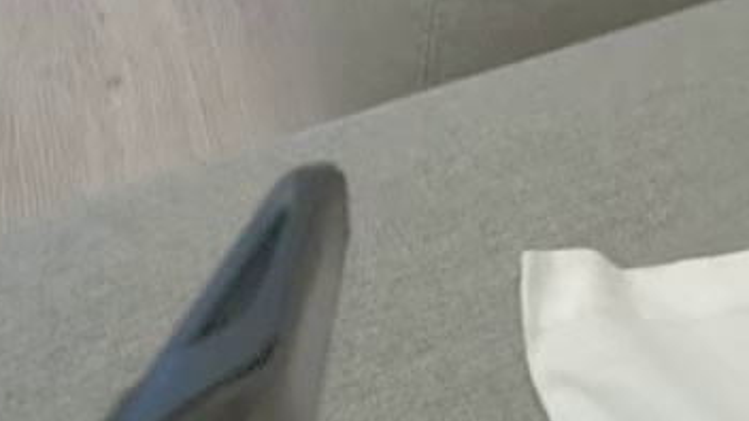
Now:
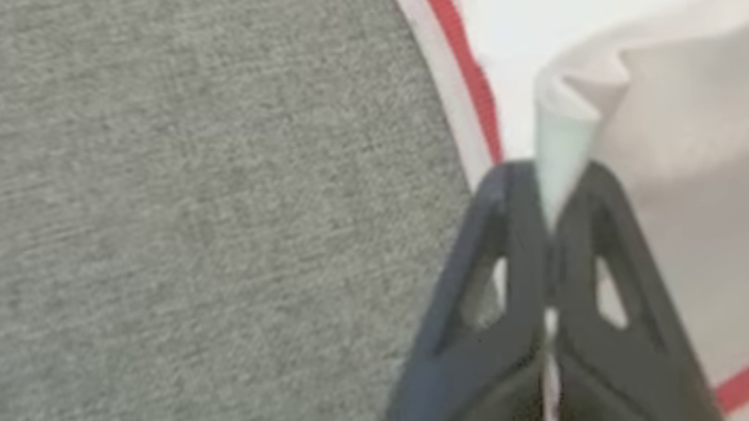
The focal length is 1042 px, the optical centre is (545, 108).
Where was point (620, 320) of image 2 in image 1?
moved
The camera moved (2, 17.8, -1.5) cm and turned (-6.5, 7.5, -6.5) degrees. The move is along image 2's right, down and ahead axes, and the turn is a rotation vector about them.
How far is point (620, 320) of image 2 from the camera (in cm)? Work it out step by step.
Same point in image 1: it moved, so can't triangulate
Estimated depth ≈ 8.6 cm
